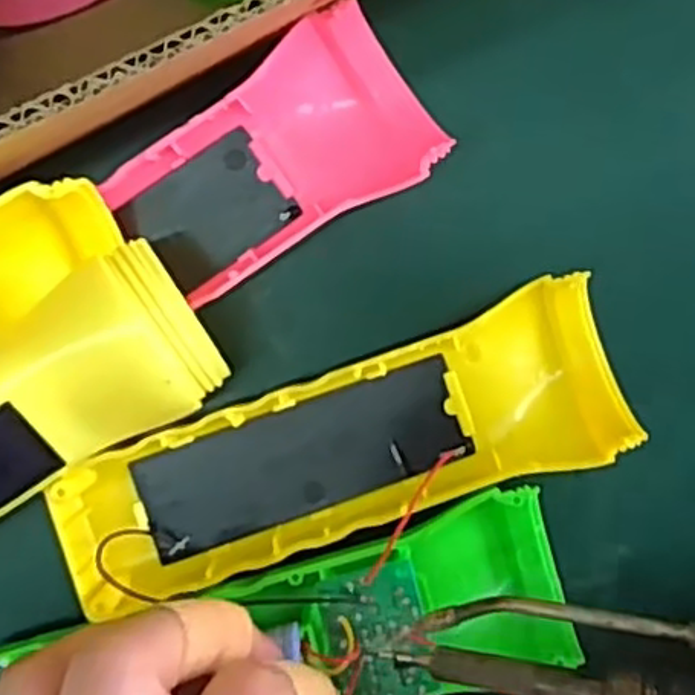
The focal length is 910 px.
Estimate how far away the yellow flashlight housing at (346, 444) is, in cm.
25.3
